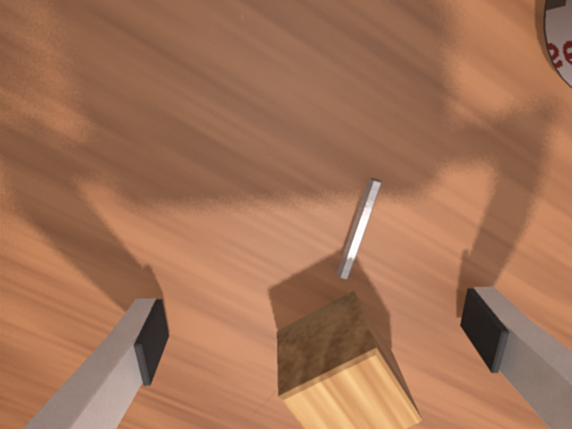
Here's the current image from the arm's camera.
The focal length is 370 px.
please estimate depth for the block near column 341, row 372
Answer in cm. Leave out the unit.

10

Estimate how far from the lens point column 27, row 7 is. Answer in cm. Leave out the unit.

10

Estimate the distance from the camera to point column 216, row 113. Answer in cm. Leave out the unit.

11

Which object lies further away from the lens, point column 351, row 109 or point column 232, row 306?

point column 232, row 306

The block near column 341, row 372 and point column 216, row 113: distance (cm)? Leave out the unit.

8

depth from camera for point column 486, row 286
Answer in cm. Leave out the unit.

13

What's the depth to point column 473, row 244 (cm)? Leave out the unit.

12

